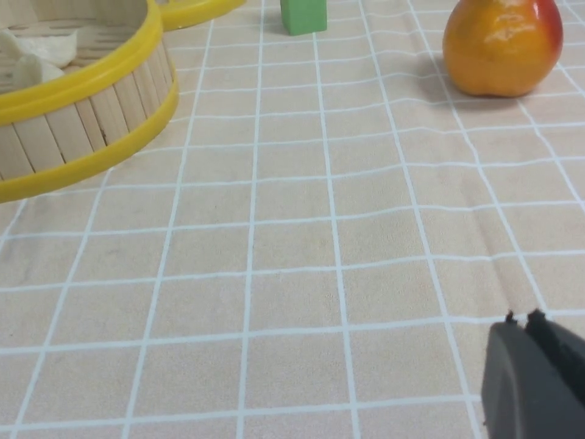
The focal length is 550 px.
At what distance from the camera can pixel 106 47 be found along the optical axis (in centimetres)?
44.9

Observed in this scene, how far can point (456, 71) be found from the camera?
0.39 meters

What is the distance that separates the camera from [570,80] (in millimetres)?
422

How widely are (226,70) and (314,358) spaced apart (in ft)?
0.97

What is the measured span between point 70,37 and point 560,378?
43.5cm

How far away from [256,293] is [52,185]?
0.17 meters

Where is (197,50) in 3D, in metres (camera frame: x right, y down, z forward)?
(-0.085, -0.151, 0.500)

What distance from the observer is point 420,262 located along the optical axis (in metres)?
0.29

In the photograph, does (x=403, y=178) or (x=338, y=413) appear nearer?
(x=338, y=413)

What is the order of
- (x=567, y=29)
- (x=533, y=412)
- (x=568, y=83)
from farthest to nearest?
(x=567, y=29), (x=568, y=83), (x=533, y=412)

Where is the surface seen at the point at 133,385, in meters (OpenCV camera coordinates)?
(-0.072, 0.075, 0.251)

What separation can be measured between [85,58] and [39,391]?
0.921 feet

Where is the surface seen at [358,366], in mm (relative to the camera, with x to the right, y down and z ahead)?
(30, 66, 248)

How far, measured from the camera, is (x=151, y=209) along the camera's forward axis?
1.122 feet

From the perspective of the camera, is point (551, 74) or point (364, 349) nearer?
point (364, 349)

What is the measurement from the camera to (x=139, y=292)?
0.29m

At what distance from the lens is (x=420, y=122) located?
390 millimetres

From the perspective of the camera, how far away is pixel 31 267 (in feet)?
1.02

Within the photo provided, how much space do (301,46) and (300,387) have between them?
1.124 feet

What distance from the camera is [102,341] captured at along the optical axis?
27.1 cm

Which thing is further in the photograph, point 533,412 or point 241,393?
point 241,393

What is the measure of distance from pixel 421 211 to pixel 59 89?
0.734ft

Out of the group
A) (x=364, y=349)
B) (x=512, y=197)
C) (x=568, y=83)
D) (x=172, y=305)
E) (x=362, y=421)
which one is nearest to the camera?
(x=362, y=421)
